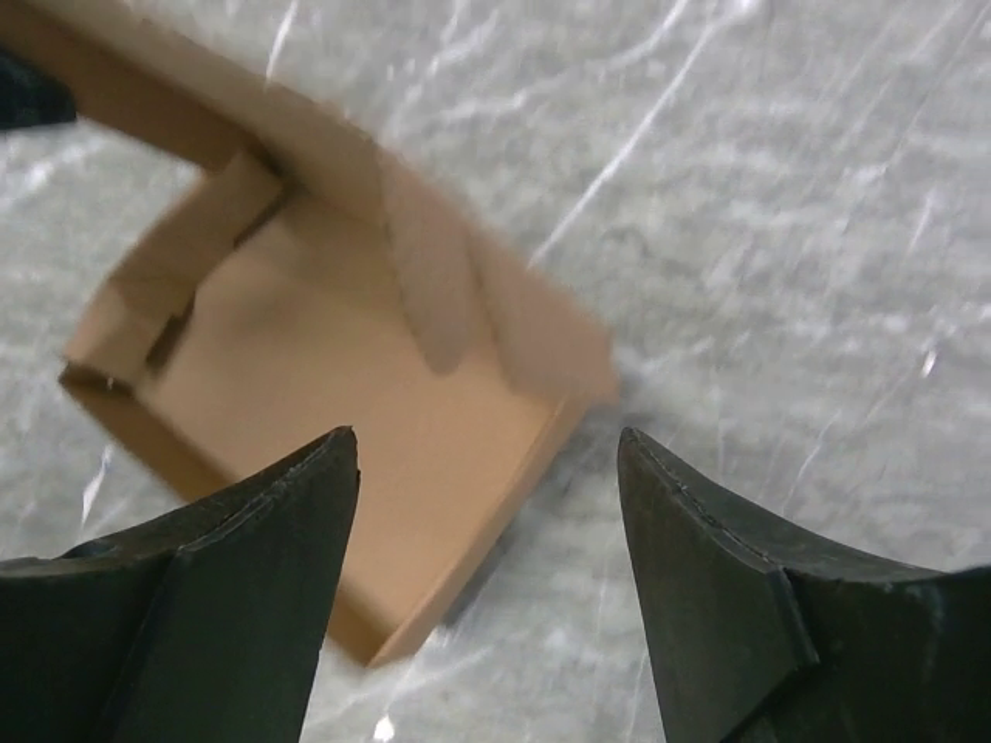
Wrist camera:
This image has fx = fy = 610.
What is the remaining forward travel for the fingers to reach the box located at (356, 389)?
approx. 83 mm
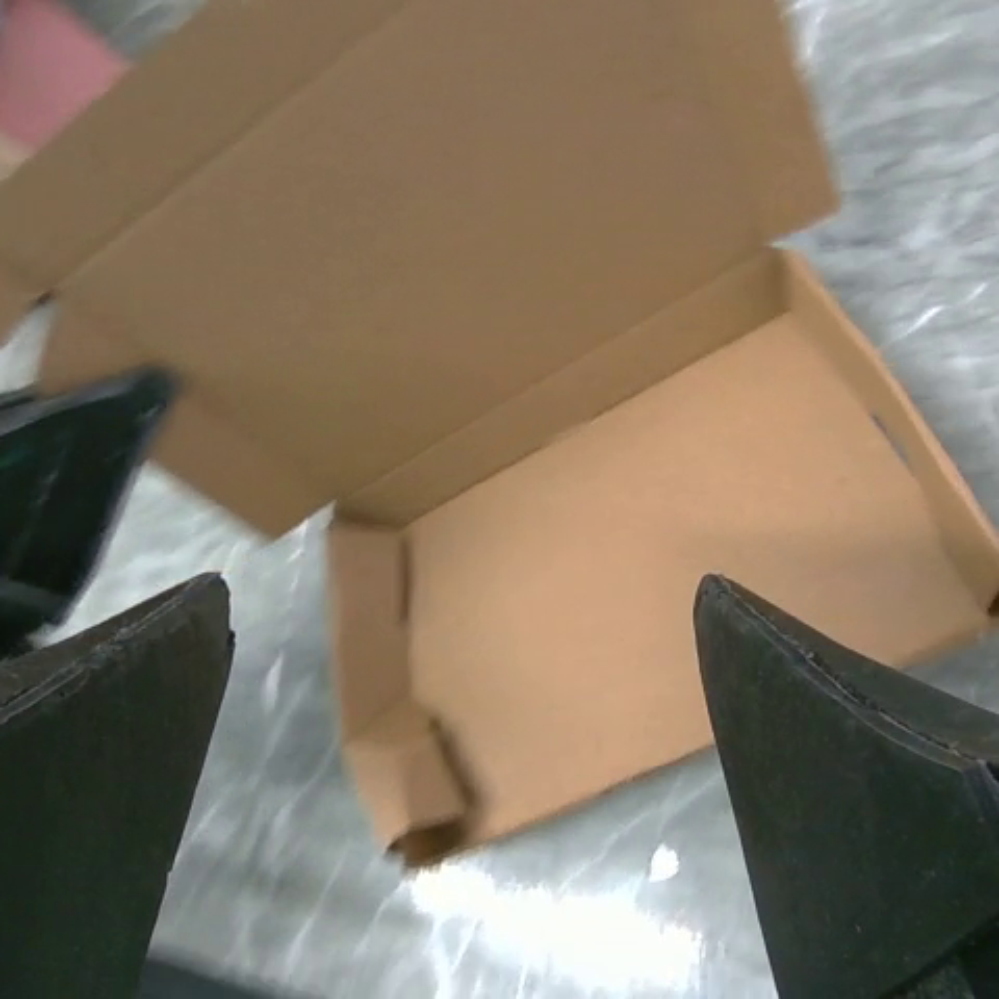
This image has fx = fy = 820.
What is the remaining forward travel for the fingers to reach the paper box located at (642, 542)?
approx. 98 mm
